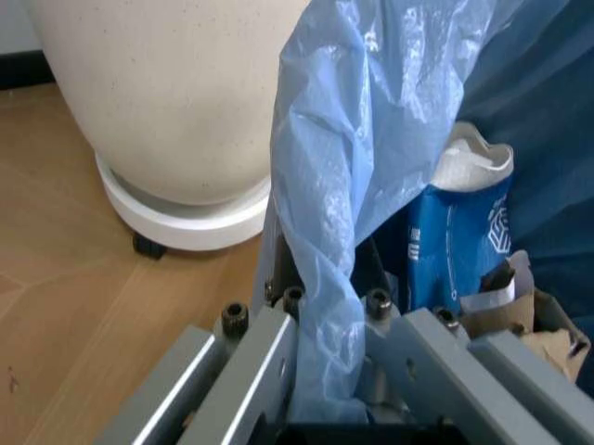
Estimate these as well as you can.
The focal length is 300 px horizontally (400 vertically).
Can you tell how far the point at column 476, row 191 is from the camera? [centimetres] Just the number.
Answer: 17.4
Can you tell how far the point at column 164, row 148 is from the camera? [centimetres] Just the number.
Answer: 37.2
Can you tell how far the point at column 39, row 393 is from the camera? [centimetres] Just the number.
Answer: 44.0
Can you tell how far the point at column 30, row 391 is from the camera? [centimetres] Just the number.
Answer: 44.1
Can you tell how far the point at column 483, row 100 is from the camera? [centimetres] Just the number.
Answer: 17.6
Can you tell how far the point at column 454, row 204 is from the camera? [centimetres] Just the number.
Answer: 17.8
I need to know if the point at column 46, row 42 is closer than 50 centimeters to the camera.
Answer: Yep.
